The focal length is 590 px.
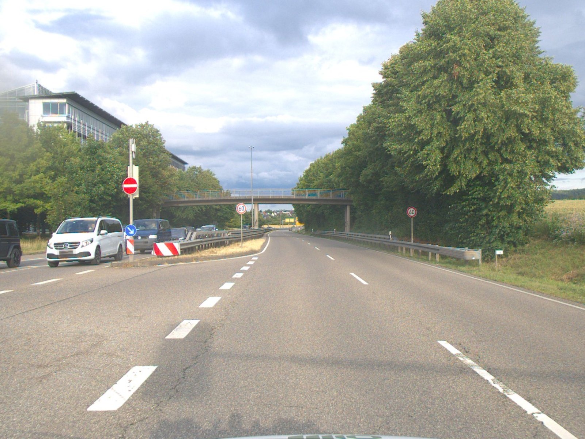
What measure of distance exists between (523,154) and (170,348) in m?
22.9

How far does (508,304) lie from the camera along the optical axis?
11.6m

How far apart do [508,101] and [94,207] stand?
49.6 meters

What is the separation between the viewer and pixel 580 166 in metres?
26.4

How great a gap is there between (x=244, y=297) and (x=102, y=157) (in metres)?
56.1

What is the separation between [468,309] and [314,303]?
114 inches

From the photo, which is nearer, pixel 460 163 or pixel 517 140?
pixel 517 140

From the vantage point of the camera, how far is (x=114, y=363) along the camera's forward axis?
6641mm

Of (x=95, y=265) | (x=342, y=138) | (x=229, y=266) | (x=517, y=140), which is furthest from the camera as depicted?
(x=342, y=138)

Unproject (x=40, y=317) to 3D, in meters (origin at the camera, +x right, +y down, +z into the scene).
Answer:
(-4.06, 1.51, 9.61)

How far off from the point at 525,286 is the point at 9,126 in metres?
54.7

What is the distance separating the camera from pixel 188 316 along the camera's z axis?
32.6ft

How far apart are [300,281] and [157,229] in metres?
19.5

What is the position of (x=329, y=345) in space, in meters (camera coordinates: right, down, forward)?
(0.48, 1.54, 7.60)

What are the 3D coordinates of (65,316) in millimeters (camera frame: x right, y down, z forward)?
(-3712, 1511, 9754)

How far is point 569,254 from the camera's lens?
21575 mm

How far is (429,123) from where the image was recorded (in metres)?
26.8

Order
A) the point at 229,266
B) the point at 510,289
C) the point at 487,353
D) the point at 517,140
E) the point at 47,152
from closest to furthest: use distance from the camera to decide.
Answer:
the point at 487,353 → the point at 510,289 → the point at 229,266 → the point at 517,140 → the point at 47,152

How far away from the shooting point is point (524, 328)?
29.2 ft

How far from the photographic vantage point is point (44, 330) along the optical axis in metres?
8.66

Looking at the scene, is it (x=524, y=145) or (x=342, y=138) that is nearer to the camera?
(x=524, y=145)

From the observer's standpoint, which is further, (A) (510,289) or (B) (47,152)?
(B) (47,152)

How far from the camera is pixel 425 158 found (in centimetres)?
2705
